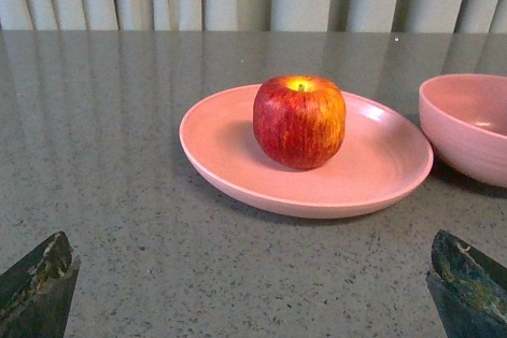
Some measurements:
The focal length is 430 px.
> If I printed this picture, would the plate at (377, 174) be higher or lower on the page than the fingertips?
The plate at (377, 174) is higher in the picture.
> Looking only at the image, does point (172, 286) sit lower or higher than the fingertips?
Point (172, 286) is lower in the image.
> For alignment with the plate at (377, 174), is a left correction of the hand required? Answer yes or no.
no
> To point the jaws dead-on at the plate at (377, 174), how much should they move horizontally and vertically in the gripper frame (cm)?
It's 12.1 cm to the right and 11.0 cm down in the gripper's frame.
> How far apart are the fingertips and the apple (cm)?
The gap is 20.5 cm.
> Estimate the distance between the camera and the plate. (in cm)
That's 32.3 cm.
